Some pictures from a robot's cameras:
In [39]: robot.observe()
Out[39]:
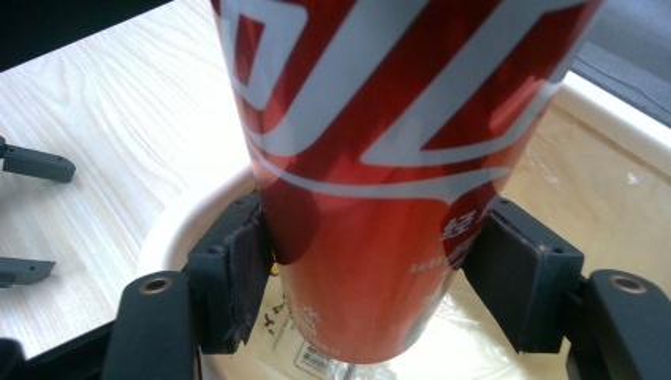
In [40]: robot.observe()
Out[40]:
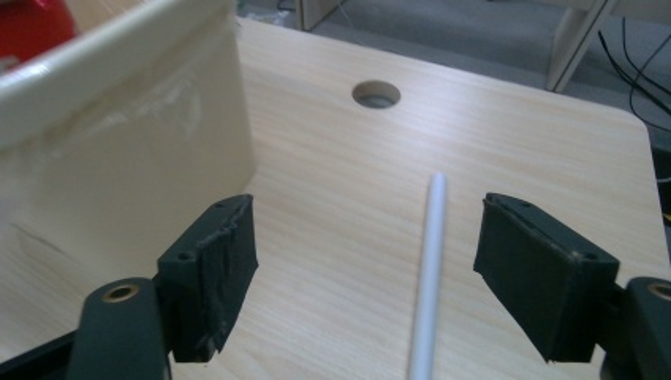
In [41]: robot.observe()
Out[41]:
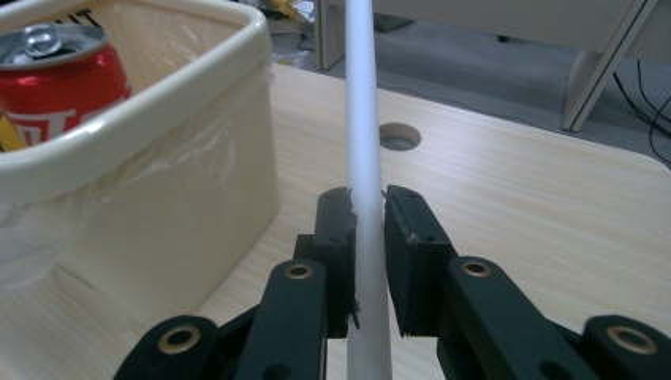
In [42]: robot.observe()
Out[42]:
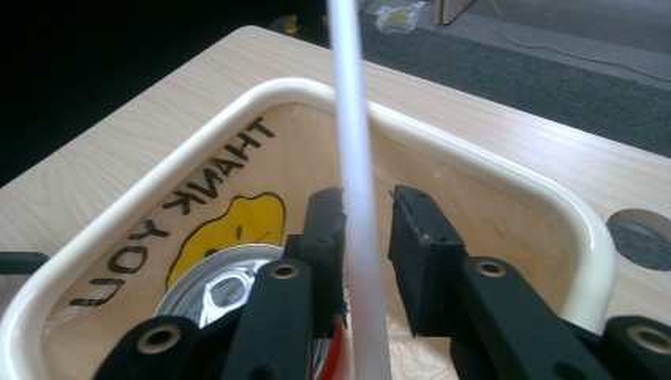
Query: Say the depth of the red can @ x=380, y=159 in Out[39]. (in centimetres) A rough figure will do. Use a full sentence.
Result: The camera depth at the red can @ x=380, y=159 in Out[39] is 5 cm.
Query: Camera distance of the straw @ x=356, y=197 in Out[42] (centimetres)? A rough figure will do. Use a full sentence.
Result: The camera is separated from the straw @ x=356, y=197 in Out[42] by 10 cm.
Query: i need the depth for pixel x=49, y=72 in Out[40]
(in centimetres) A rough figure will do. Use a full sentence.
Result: The z-distance from the camera to pixel x=49, y=72 in Out[40] is 12 cm.
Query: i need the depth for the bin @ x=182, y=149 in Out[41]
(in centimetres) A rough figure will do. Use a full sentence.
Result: The camera depth at the bin @ x=182, y=149 in Out[41] is 16 cm.
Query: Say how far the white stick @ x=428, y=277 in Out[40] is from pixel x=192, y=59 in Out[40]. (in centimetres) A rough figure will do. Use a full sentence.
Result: A string stretched from the white stick @ x=428, y=277 in Out[40] to pixel x=192, y=59 in Out[40] would measure 19 cm.
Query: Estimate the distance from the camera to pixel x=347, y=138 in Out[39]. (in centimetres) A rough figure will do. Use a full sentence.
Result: The distance between the lens and pixel x=347, y=138 in Out[39] is 5 cm.
